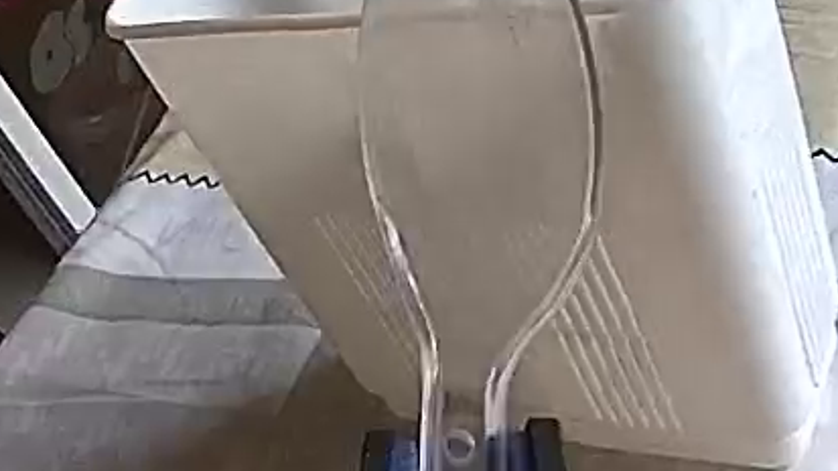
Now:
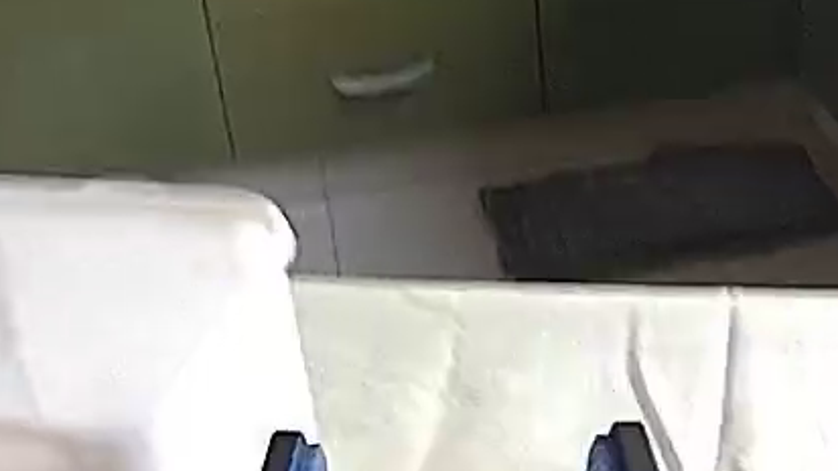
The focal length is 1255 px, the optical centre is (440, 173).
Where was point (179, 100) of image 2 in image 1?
out of view
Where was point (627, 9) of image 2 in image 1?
out of view
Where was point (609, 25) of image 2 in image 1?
out of view
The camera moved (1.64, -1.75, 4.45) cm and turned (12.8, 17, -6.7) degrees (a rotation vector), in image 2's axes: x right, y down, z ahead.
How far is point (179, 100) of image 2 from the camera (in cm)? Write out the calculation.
Same point in image 1: out of view, so can't triangulate
Estimated depth ≈ 179.7 cm
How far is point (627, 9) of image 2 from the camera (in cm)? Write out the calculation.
Same point in image 1: out of view, so can't triangulate
Estimated depth ≈ 181.8 cm
